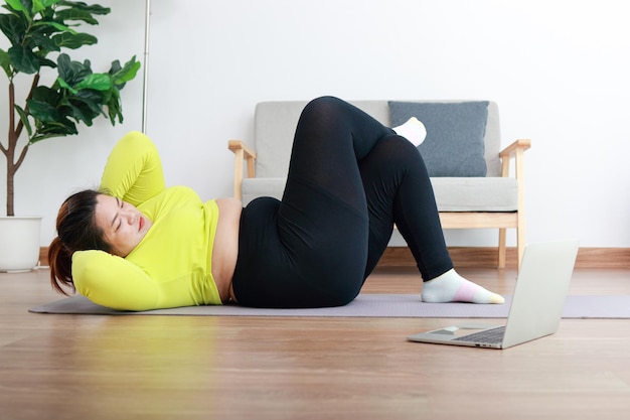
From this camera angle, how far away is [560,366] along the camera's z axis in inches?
50.8

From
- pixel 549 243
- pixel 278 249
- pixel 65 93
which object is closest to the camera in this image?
pixel 549 243

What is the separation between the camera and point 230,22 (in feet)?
14.1

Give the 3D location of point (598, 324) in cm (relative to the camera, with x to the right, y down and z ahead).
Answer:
(69, 28, 181)

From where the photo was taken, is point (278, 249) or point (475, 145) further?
point (475, 145)

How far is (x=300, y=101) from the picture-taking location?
13.6 feet

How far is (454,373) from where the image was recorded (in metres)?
1.22

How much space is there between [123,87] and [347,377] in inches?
133

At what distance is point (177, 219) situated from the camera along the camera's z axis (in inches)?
77.8

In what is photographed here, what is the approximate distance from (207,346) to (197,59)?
308 cm

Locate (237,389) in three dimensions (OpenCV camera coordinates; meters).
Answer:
(-0.12, 0.27, 1.12)

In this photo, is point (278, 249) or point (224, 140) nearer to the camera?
point (278, 249)

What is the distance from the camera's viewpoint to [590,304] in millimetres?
2211

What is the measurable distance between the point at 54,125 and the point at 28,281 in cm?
105

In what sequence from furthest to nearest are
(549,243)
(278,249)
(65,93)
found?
(65,93) → (278,249) → (549,243)

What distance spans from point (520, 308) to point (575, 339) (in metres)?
0.23

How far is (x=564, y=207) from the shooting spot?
163 inches

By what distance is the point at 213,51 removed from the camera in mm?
4293

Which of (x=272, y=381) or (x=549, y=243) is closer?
(x=272, y=381)

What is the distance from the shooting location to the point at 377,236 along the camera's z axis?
7.00ft

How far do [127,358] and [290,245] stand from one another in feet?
2.16

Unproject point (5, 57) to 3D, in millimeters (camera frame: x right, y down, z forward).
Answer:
(-1585, -779, 3805)

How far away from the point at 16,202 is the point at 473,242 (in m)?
2.63
